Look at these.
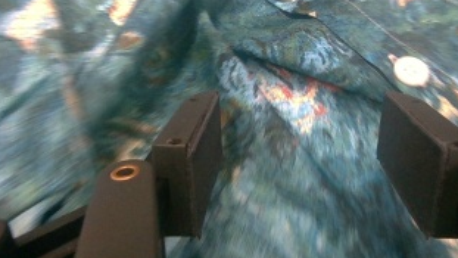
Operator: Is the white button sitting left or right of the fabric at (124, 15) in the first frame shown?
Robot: right
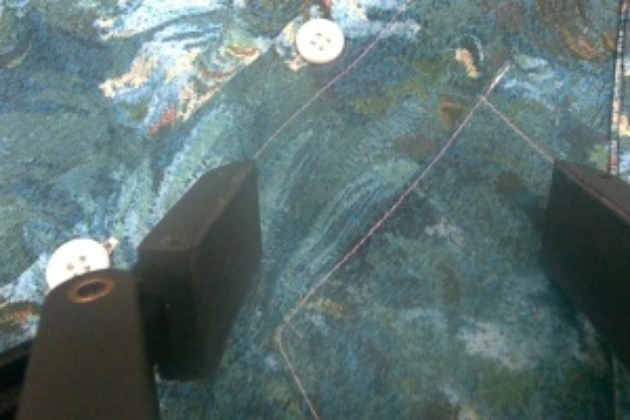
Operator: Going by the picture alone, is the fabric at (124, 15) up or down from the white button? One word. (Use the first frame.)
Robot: up
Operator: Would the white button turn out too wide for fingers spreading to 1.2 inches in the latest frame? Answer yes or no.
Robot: no
